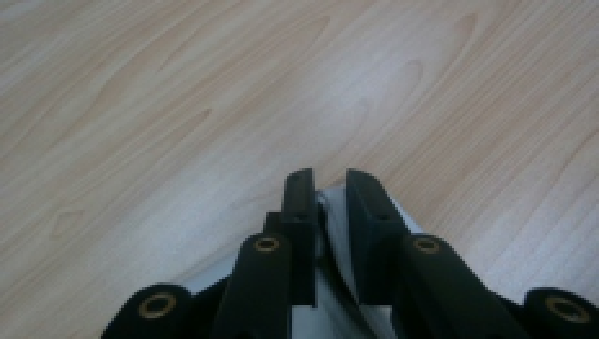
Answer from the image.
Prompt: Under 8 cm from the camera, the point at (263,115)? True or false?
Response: False

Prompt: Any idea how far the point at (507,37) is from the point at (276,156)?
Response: 15.9 cm

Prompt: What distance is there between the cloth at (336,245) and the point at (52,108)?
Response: 20.5 cm

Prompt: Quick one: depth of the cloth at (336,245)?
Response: 9.9 cm

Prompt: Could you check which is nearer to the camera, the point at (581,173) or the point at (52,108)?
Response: The point at (581,173)

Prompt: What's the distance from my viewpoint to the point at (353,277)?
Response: 9.4 cm

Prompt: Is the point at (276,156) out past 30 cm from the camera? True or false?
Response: False

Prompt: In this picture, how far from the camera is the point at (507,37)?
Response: 18.5 cm

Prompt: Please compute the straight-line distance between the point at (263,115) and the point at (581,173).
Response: 17.3 cm

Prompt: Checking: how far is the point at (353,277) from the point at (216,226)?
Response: 9.2 cm

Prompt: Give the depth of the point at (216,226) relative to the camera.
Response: 16.4 cm

